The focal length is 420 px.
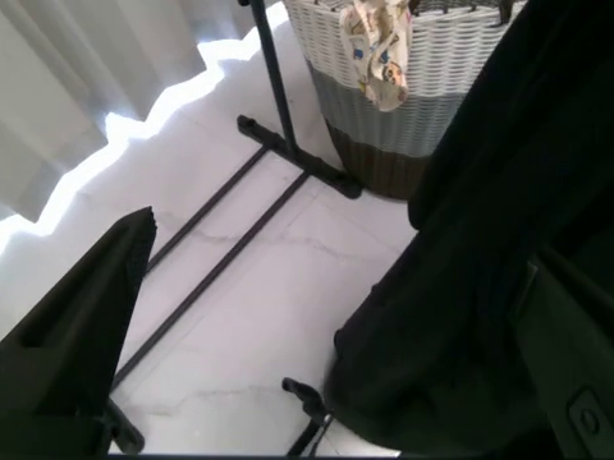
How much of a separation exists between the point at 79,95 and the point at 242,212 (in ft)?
1.687

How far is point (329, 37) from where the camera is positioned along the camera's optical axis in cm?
67.2

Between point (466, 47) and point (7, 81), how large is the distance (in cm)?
92.1

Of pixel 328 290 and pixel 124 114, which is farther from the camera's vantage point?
pixel 124 114

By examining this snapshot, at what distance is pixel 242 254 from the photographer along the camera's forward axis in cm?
96.6

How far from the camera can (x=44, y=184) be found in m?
1.040

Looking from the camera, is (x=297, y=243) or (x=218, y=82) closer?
(x=297, y=243)

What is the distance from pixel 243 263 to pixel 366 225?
29.6 centimetres

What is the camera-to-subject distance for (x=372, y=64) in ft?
1.904

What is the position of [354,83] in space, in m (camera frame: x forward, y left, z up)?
(0.710, -0.079, 0.247)

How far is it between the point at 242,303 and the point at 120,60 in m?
0.698

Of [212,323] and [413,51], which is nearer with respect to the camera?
[413,51]

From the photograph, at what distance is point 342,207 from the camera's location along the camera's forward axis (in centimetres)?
100.0

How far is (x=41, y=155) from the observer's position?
1008 millimetres

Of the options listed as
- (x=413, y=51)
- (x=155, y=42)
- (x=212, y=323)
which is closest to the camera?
(x=413, y=51)

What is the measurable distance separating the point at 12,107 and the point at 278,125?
63.7 cm

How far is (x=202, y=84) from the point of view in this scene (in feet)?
4.051

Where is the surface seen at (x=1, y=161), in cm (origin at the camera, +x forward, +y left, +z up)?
(93.3, 72.3, 16.3)

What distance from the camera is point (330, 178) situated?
1016 mm

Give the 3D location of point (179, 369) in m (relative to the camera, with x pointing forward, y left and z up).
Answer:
(0.852, 0.267, -0.293)

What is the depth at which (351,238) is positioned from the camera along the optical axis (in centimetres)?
96.0

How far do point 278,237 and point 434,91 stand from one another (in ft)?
1.534

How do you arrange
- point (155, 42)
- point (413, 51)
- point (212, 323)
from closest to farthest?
point (413, 51) < point (212, 323) < point (155, 42)
